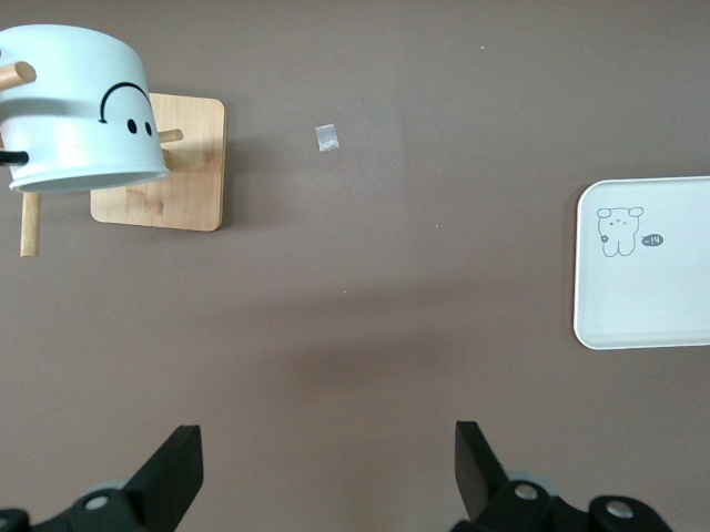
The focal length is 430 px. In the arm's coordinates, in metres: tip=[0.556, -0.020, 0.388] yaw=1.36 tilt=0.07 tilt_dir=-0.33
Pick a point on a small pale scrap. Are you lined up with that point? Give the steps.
Small pale scrap: pixel (326, 133)
Spot straight below the gripper: (353, 269)
Offset right in the picture ~ -0.029 m
Offset up in the picture ~ 0.171 m
Picture right, in the arm's axes = (cos(yaw), sin(yaw)) = (cos(1.36), sin(1.36)) = (0.209, 0.978)
Picture up, in the arm's axes = (-sin(yaw), cos(yaw)) = (-0.978, 0.209)
Move = offset right * picture right + offset up * picture up = -0.029 * (0.209, 0.978) + 0.171 * (-0.978, 0.209) = (-0.173, 0.007) m
New position = tip + move = (0.556, -0.020) + (-0.173, 0.007) = (0.383, -0.013) m
Length of the move = sqrt((-0.173)**2 + 0.007**2) = 0.173 m
Lined up (within 0.02 m)? 0.173 >= 0.02, so no
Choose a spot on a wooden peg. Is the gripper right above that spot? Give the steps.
Wooden peg: pixel (23, 69)
Spot straight below the gripper: (353, 269)
Offset right in the picture ~ -0.148 m
Offset up in the picture ~ 0.153 m
Picture right, in the arm's axes = (cos(yaw), sin(yaw)) = (cos(1.36), sin(1.36)) = (0.209, 0.978)
Picture up, in the arm's axes = (-sin(yaw), cos(yaw)) = (-0.978, 0.209)
Move = offset right * picture right + offset up * picture up = -0.148 * (0.209, 0.978) + 0.153 * (-0.978, 0.209) = (-0.181, -0.113) m
New position = tip + move = (0.556, -0.020) + (-0.181, -0.113) = (0.375, -0.133) m
Length of the move = sqrt((-0.181)**2 + (-0.113)**2) = 0.213 m
Lined up (within 0.02 m)? 0.213 >= 0.02, so no
